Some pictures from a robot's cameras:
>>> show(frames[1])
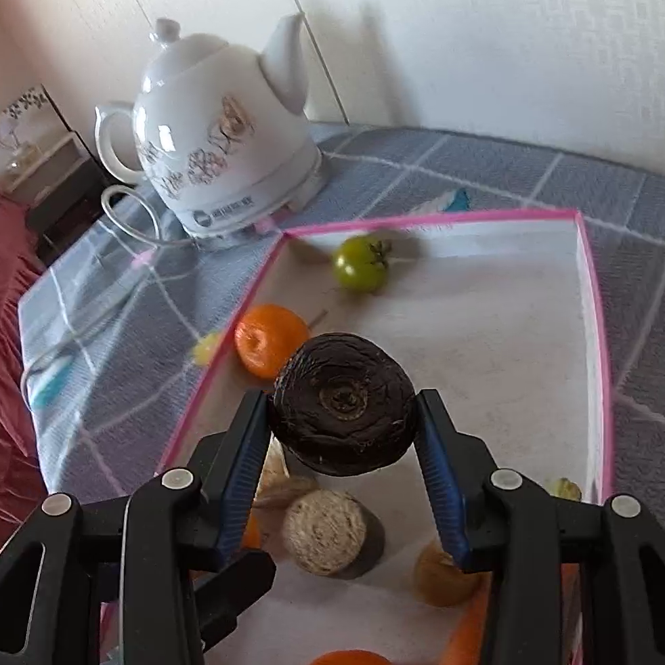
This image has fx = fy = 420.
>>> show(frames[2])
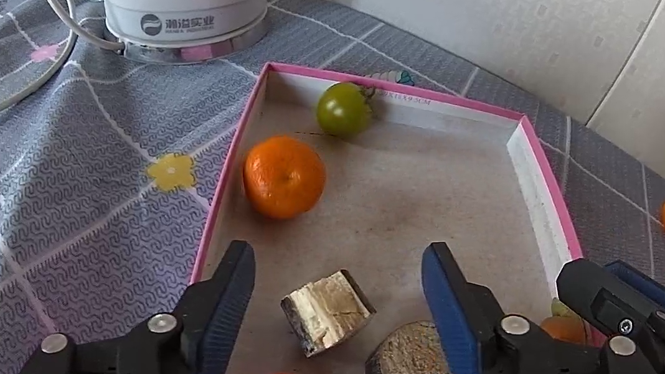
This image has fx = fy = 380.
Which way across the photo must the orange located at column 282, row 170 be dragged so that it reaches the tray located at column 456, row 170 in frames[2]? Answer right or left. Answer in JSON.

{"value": "right"}

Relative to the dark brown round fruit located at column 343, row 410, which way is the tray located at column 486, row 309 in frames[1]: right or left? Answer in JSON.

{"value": "right"}

